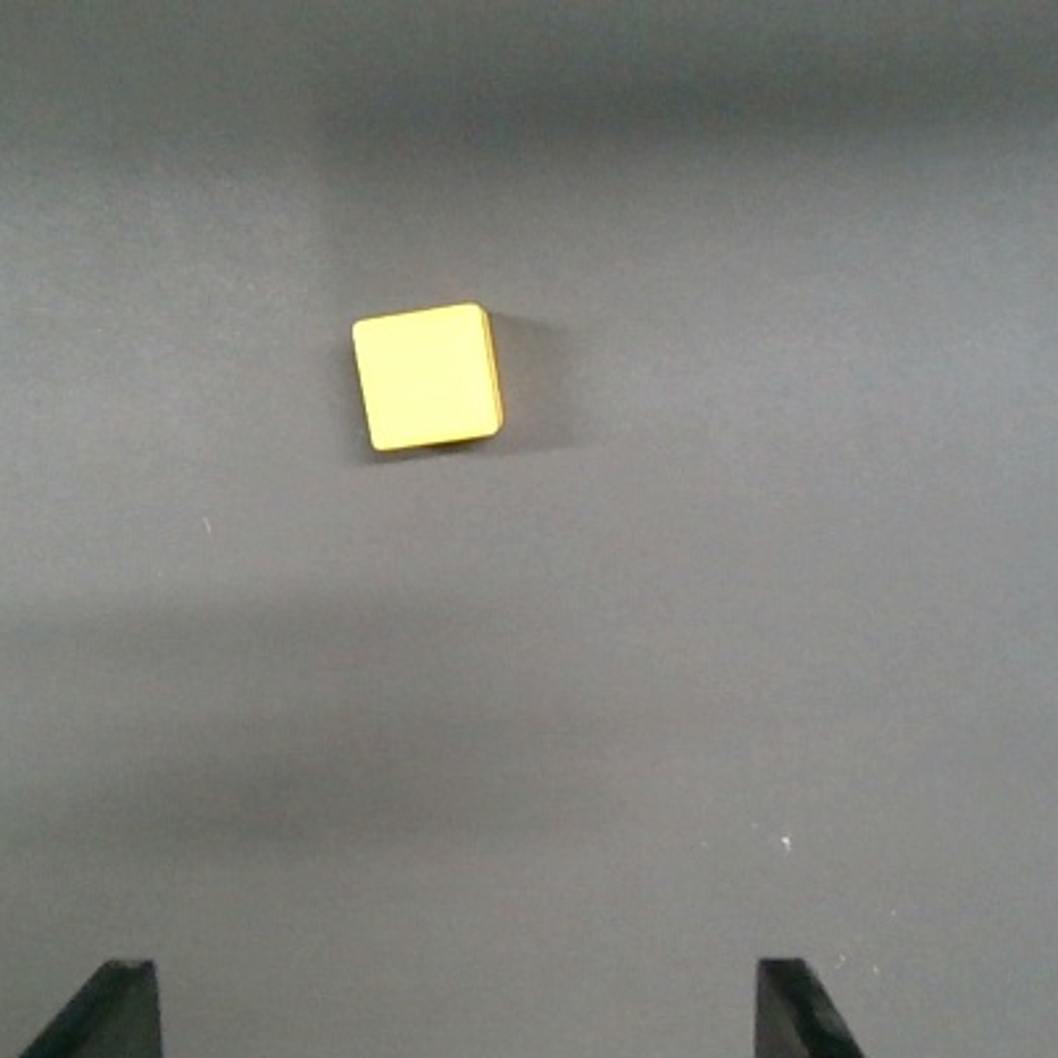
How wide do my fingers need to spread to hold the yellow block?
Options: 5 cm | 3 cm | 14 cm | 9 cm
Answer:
5 cm
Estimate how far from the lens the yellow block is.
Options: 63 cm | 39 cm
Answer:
39 cm
